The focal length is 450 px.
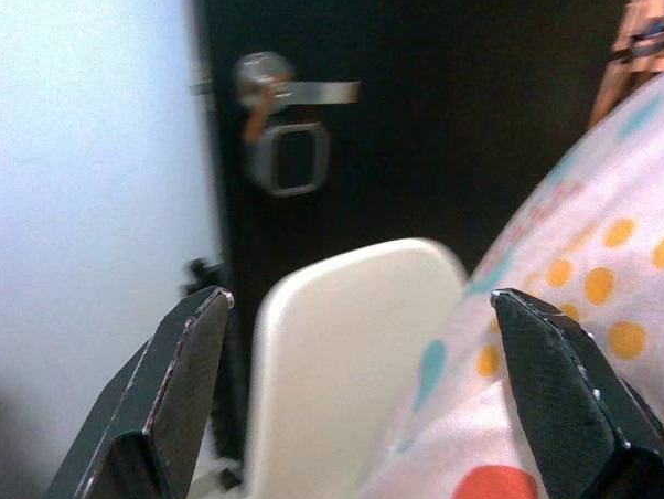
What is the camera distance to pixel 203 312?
0.308 feet

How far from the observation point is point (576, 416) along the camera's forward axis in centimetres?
7.6

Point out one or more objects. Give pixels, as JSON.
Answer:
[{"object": "chair", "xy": [342, 367]}]

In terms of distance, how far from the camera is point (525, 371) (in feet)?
0.31

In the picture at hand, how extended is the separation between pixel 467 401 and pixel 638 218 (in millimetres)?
66

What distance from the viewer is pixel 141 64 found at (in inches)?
21.61

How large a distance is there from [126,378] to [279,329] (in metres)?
0.30

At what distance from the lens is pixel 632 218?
11.5 centimetres

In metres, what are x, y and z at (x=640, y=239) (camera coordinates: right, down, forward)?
(0.074, -0.003, 0.107)

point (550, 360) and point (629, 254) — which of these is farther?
point (629, 254)

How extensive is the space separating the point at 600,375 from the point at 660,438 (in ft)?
0.04

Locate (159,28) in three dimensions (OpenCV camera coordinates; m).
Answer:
(-0.209, -0.267, 0.539)

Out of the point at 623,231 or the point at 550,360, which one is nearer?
the point at 550,360

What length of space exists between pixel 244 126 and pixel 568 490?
0.50 m

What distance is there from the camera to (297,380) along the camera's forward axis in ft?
1.27

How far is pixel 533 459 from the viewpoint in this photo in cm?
9.8

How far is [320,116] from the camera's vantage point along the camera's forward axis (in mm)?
559

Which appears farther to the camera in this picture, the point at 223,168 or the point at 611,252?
the point at 223,168
